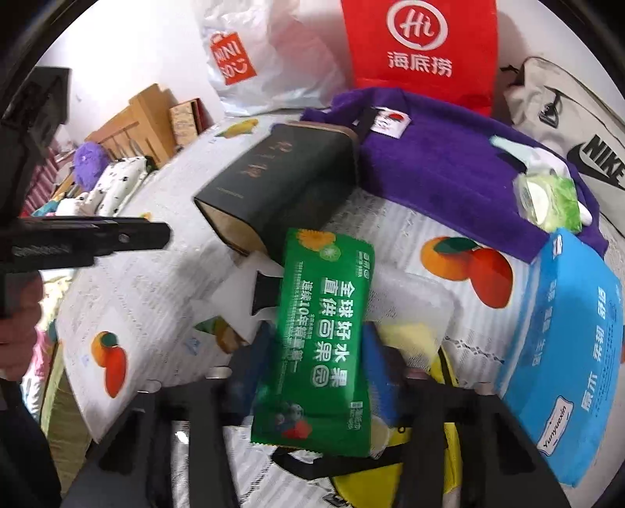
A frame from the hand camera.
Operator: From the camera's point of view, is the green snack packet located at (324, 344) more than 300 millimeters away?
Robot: Nope
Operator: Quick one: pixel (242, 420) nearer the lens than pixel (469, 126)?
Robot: Yep
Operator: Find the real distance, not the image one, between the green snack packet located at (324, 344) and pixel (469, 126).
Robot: 341 millimeters
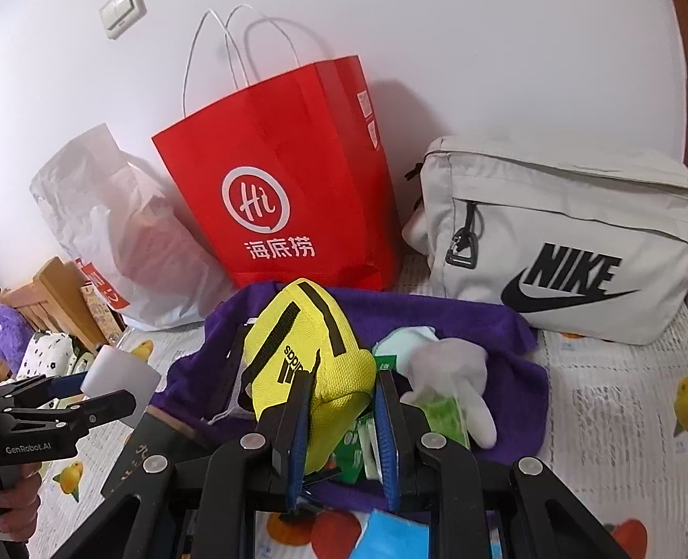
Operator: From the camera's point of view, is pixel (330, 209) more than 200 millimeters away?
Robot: Yep
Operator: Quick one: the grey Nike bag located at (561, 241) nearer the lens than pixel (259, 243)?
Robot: Yep
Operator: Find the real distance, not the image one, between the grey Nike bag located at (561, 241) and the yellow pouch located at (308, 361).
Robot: 233 millimeters
